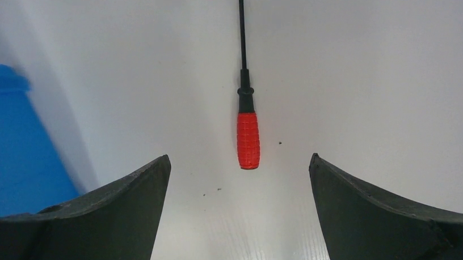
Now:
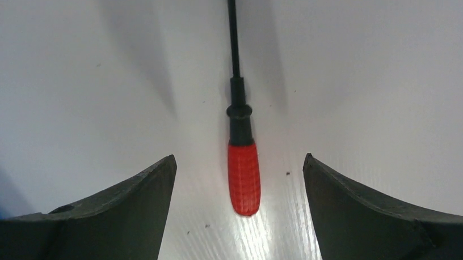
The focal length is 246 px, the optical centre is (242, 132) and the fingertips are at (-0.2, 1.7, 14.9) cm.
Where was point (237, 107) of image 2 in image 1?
[244, 86]
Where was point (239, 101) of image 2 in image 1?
[245, 82]
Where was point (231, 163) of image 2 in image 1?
[239, 126]
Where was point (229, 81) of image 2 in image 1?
[239, 71]
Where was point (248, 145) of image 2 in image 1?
[251, 112]
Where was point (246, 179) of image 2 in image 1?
[249, 137]
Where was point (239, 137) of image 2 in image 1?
[244, 107]
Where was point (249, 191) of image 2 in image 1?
[251, 147]
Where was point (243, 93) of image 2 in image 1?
[248, 78]
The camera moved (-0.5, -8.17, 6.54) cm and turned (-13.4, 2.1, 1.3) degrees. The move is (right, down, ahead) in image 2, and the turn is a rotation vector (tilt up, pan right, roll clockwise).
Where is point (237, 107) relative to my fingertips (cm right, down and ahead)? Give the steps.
In image 1: (244, 86)
Lens distortion: small
Without the rotation = (244, 86) rotated by (13.4, -2.1, -1.3) degrees = (233, 23)
Disparity in y = 23 - 107 = -84 px
Pixels from centre = 23 - 132 = -109 px
Depth = (focal length * move down - pixels from centre * move ahead) / disparity = (246 * (-8.17) - (-109) * 6.54) / (-84) = (-2009.82 - (-712.86)) / (-84) = -1296.96 / (-84) = 15.4 cm
Right of the camera = (x - centre x) * depth / focal length = (237 - 242) * 15.4 / 246 = -0.3 cm
Down from the camera = (y - centre y) * depth / focal length = (107 - 132) * 15.4 / 246 = -1.6 cm
From the fingertips = (right, down, depth) - fingertips = (-0.3, -1.6, 15.4) - (-0.2, 1.7, 14.9) = (-0.1, -3.3, 0.5) cm
Would closing now pinch that exact spot? no
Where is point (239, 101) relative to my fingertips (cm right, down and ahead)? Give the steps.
In image 1: (245, 82)
Lens distortion: small
Without the rotation = (245, 82) rotated by (13.4, -2.1, -1.3) degrees = (234, 18)
Disparity in y = 18 - 101 = -83 px
Pixels from centre = 18 - 132 = -114 px
Depth = (focal length * move down - pixels from centre * move ahead) / disparity = (246 * (-8.17) - (-114) * 6.54) / (-83) = (-2009.82 - (-745.56)) / (-83) = -1264.26 / (-83) = 15.2 cm
Right of the camera = (x - centre x) * depth / focal length = (239 - 242) * 15.2 / 246 = -0.2 cm
Down from the camera = (y - centre y) * depth / focal length = (101 - 132) * 15.2 / 246 = -1.9 cm
From the fingertips = (right, down, depth) - fingertips = (-0.2, -1.9, 15.2) - (-0.2, 1.7, 14.9) = (0.0, -3.6, 0.3) cm
Would closing now pinch that exact spot? no
